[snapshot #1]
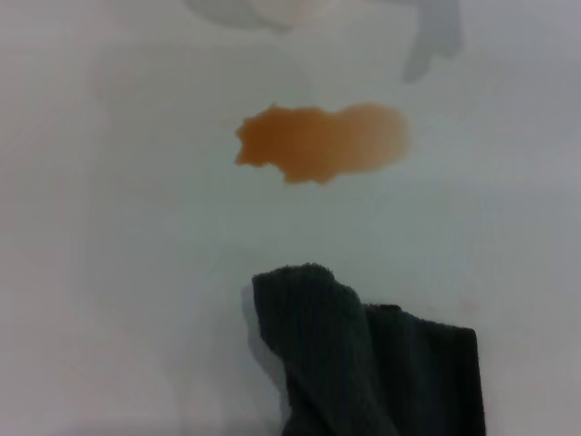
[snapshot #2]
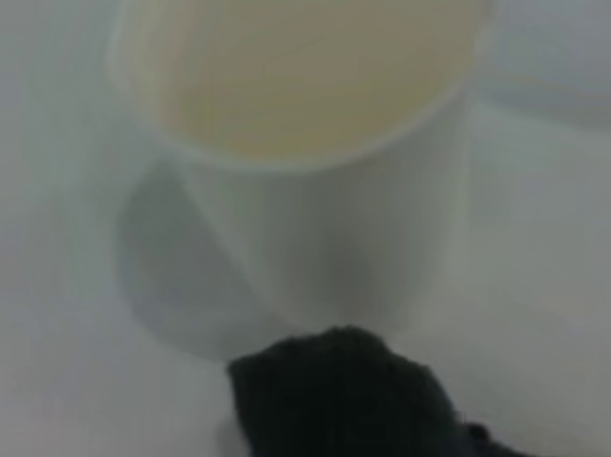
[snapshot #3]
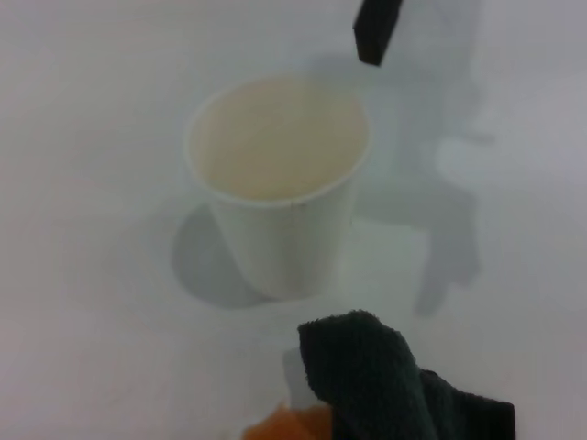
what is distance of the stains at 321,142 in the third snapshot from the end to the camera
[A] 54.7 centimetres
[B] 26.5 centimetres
B
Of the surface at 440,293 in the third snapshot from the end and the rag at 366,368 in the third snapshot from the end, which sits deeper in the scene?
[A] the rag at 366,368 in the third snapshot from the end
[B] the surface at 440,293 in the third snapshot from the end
B
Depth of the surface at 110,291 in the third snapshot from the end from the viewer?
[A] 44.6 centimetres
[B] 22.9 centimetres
B
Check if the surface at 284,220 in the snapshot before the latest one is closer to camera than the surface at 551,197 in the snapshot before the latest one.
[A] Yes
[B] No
A
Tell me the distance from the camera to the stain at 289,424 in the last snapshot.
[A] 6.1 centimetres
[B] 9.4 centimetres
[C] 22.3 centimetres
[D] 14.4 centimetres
C
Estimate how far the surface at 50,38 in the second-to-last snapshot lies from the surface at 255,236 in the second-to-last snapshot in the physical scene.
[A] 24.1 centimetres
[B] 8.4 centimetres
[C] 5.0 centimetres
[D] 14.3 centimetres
D
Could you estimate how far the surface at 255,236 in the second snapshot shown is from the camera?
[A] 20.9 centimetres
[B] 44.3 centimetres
A
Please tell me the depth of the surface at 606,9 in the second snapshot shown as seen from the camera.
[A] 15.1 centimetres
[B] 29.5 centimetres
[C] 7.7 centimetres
B
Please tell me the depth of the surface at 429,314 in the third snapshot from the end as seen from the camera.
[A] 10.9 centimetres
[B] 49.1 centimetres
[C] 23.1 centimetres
C
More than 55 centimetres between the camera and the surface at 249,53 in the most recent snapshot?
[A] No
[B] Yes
A
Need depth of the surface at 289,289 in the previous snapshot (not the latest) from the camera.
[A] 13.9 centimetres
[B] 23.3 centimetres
B
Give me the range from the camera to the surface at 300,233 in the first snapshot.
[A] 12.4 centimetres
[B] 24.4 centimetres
B
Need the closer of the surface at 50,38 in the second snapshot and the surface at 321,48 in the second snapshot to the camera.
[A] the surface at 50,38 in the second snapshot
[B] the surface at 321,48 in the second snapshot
B
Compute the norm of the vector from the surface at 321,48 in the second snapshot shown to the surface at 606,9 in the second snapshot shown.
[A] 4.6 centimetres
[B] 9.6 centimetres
B
